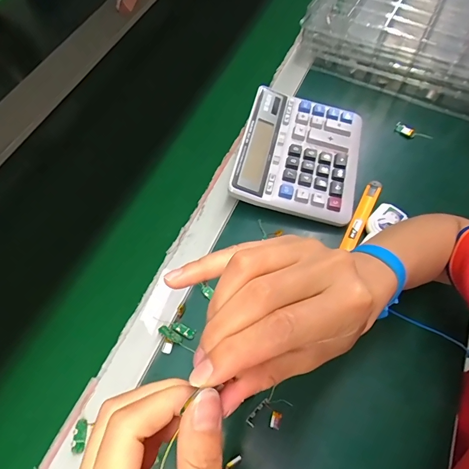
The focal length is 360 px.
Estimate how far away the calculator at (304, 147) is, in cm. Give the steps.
Endpoints: (241, 140), (356, 174)
True size ≈ 16.1 cm
Size in pixels = √((356 − 241)² + (174 − 140)²) = 120 px
Depth = focal length × true size ÷ size in pixels = 360 × 16.1 ÷ 120 = 48.3 cm
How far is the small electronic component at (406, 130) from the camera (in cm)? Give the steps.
Endpoints: (395, 125), (414, 135)
True size ≈ 3.0 cm
Size in pixels = √((414 − 395)² + (135 − 125)²) = 21 px
Depth = focal length × true size ÷ size in pixels = 360 × 3.0 ÷ 21 = 51.4 cm
